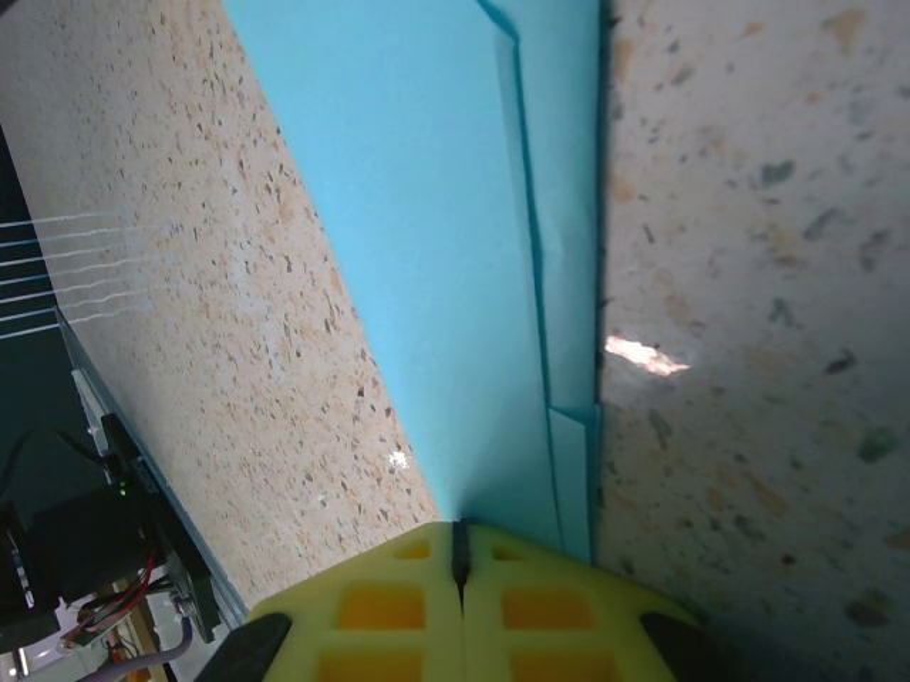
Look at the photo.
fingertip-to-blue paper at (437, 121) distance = 67mm
